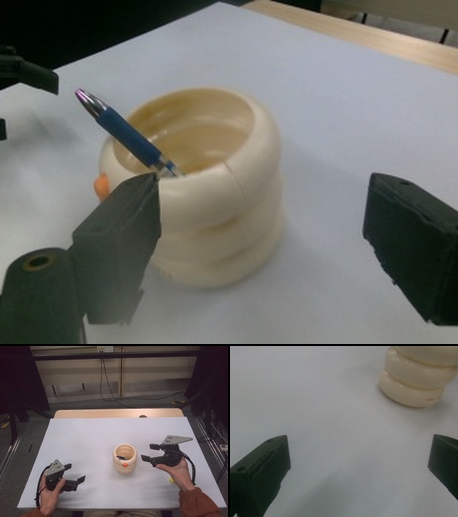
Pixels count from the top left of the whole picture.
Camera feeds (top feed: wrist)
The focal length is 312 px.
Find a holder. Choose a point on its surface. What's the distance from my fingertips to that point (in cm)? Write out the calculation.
Where the fingertips would meet: pixel (259, 190), depth ≈ 11.2 cm
Holder: pixel (211, 187), depth ≈ 14.2 cm
Forward = object depth − fingertip depth = 14.2 − 11.2 = 3.0 cm
Right of the fingertips ≈ -1.9 cm
Down from the fingertips ≈ 0.1 cm
Straight-line distance = √(forward² + right² + down²) = √(3.0² + (-1.9)² + 0.1²) = 3.6 cm
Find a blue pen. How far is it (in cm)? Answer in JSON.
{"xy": [124, 132], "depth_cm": 16.7}
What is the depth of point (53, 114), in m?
0.40
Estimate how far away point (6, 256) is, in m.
0.25
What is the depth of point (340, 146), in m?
0.28
